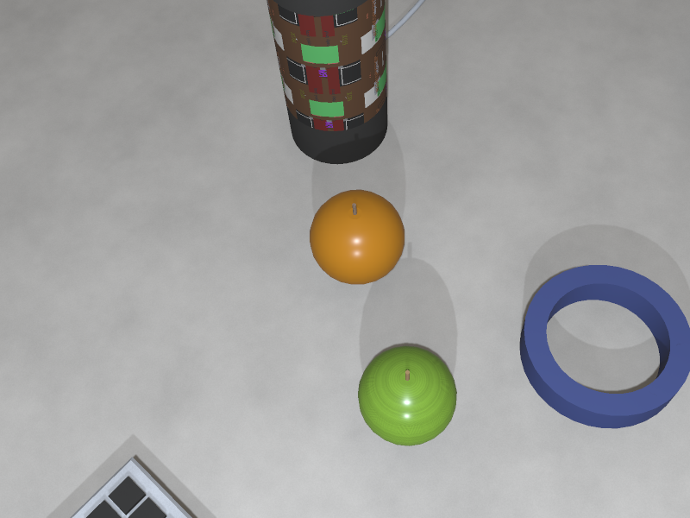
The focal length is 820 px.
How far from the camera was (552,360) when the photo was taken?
510 millimetres

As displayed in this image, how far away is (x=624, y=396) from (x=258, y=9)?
1.453ft

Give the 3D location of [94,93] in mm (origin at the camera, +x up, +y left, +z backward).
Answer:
(136, 207, -675)

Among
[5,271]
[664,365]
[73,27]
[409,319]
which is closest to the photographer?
[664,365]

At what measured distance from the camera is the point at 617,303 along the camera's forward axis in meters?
0.551

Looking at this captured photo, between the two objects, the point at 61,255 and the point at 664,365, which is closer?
the point at 664,365

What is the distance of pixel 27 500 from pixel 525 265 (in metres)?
0.361

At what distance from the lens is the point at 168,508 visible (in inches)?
19.26

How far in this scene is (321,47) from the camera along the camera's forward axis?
517 mm

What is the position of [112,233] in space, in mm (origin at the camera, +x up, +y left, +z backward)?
(19, 172, -606)

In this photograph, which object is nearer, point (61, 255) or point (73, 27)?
point (61, 255)

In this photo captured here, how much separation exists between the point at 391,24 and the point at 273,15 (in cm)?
20.0

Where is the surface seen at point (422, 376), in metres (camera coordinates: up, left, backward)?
(-0.069, -0.045, -0.477)

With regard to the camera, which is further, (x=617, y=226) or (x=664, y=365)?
(x=617, y=226)

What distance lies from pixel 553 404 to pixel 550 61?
29.3cm

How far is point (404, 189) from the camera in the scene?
0.609 m

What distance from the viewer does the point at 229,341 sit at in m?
0.556

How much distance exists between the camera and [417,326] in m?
0.553

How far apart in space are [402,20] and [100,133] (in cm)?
26.6

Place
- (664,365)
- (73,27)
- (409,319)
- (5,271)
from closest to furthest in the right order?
(664,365) < (409,319) < (5,271) < (73,27)

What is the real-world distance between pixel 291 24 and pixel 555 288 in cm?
23.9

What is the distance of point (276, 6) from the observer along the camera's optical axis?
505 mm

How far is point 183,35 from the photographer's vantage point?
70.1 cm
